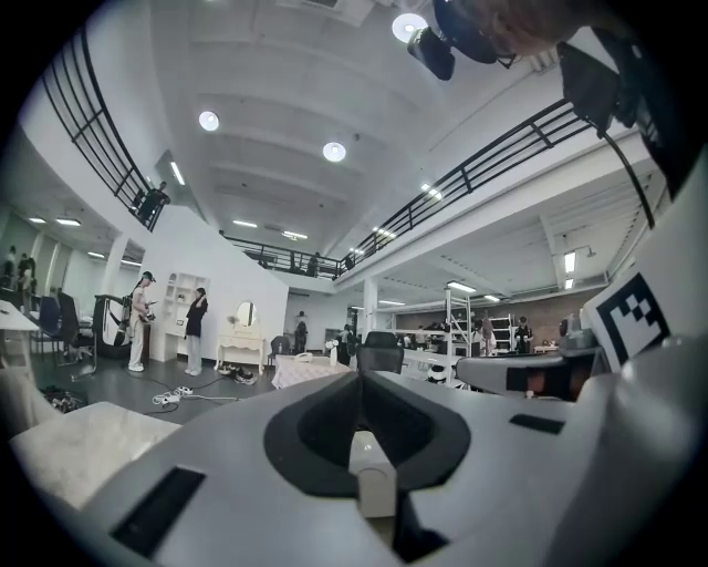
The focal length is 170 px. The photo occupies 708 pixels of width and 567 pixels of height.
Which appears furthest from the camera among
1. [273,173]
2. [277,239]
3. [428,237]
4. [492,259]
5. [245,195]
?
[277,239]

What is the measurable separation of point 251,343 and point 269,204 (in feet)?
17.250

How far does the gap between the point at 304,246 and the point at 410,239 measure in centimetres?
691.8

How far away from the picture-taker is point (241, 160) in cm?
380.2

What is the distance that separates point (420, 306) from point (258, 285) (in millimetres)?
3464

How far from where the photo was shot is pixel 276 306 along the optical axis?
3.656 m

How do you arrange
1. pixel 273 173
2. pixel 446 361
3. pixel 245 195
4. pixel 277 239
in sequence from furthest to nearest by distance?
pixel 277 239 > pixel 245 195 > pixel 273 173 > pixel 446 361

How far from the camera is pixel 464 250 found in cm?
263.3

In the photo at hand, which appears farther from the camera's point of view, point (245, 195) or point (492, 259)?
point (245, 195)

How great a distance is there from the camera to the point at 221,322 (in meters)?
3.004

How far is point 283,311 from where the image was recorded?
371.1 cm

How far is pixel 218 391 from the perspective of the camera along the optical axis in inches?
68.76

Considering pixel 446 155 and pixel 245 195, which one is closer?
pixel 446 155

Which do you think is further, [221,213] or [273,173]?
[221,213]

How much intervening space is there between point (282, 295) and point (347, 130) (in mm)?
4398

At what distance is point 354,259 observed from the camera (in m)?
5.383

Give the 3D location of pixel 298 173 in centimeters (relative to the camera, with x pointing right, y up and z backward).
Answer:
(-177.9, 349.5, -450.9)

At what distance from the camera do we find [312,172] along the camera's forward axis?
177.43 inches

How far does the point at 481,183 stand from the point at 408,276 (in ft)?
8.939

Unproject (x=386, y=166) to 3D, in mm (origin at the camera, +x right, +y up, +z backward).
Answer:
(897, 3327, -4078)

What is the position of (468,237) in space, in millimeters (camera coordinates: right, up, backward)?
(1461, 604, -1855)

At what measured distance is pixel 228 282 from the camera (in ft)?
10.592

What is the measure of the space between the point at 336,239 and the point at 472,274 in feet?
16.328
